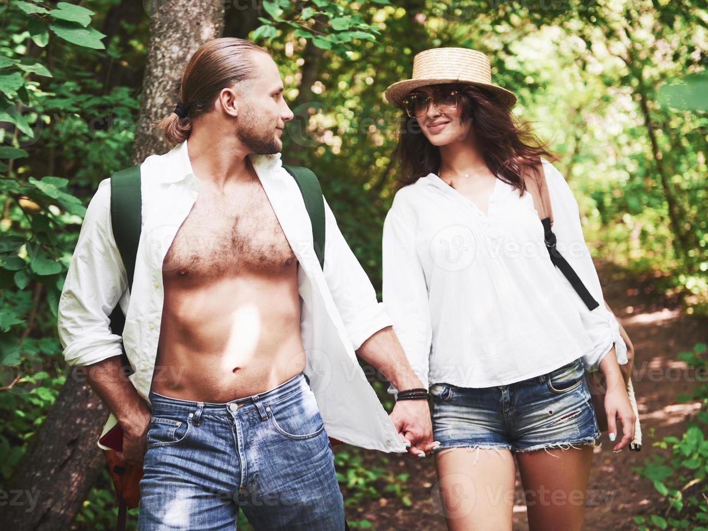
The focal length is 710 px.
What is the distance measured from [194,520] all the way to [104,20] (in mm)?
5415

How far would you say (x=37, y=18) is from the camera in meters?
2.76

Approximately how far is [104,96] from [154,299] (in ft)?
8.34

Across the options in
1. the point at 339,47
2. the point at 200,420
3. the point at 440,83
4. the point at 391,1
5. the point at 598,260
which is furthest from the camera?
the point at 598,260

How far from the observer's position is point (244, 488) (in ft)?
7.26

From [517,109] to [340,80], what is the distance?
2.64 metres

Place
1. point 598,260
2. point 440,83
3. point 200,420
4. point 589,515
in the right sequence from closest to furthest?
point 200,420 < point 440,83 < point 589,515 < point 598,260

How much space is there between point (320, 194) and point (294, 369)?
0.64 metres

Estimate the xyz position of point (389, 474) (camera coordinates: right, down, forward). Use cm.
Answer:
(27, 162, 556)

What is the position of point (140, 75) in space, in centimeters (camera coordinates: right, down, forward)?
(-181, -161, 603)

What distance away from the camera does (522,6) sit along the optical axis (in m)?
5.32

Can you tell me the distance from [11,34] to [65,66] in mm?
837

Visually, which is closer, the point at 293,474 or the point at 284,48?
the point at 293,474

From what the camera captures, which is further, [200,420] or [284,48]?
[284,48]

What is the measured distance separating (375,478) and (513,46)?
558 centimetres

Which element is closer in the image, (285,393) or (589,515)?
(285,393)

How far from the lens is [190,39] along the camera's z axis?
10.7 feet

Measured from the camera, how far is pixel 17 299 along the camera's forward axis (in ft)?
12.2

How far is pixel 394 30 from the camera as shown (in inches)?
248

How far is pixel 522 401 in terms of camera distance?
2.60 meters

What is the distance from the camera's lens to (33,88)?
3.46 meters

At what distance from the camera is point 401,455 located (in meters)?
5.93

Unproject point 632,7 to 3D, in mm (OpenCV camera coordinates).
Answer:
(2365, -2184, 6090)
